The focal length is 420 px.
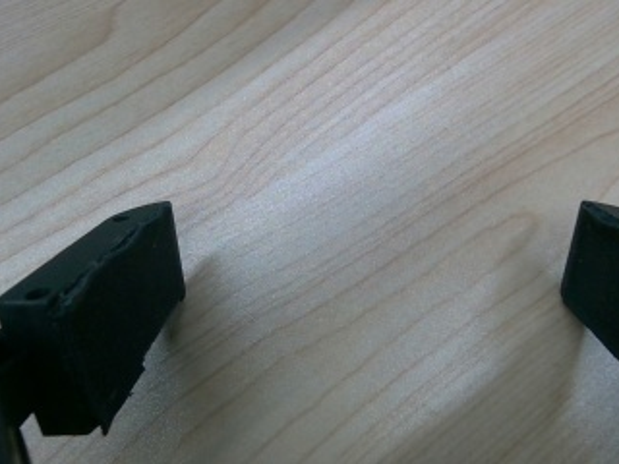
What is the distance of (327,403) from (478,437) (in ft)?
0.107

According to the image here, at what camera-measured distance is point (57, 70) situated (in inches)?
5.13

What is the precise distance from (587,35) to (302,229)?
4.38 inches

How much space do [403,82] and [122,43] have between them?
8.7 cm

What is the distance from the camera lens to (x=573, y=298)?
0.090 m

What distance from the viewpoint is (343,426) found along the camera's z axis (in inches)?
3.47

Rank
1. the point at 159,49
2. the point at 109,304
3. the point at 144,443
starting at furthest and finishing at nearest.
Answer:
1. the point at 159,49
2. the point at 144,443
3. the point at 109,304

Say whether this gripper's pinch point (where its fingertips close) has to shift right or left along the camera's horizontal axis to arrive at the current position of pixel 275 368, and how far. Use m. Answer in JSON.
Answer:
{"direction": "left", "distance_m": 0.027}

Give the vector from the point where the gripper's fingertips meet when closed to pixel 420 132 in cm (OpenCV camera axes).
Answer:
(1.2, -3.5, 0.3)

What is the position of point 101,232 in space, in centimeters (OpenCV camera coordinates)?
(-3.6, 0.0, 7.7)

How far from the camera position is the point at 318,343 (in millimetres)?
95

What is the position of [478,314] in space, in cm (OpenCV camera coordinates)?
(4.0, 1.9, 9.5)

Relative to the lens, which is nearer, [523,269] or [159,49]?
[523,269]

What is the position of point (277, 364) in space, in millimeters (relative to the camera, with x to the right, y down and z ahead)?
(-7, 29, 94)

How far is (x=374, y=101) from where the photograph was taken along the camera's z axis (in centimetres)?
12.0

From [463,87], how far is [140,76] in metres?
0.095

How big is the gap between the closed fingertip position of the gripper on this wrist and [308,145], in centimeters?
3.7

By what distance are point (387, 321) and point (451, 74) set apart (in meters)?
0.077

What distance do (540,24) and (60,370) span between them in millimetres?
155

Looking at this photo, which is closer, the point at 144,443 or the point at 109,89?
the point at 144,443

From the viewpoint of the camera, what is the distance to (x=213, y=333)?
98mm

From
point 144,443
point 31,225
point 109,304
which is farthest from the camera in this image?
point 31,225

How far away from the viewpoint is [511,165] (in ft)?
0.359

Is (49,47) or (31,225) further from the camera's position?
(49,47)

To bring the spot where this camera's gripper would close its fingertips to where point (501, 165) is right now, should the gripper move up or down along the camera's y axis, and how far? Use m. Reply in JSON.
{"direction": "up", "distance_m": 0.026}

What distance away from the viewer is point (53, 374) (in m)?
0.060

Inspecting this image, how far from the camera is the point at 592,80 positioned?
0.391ft
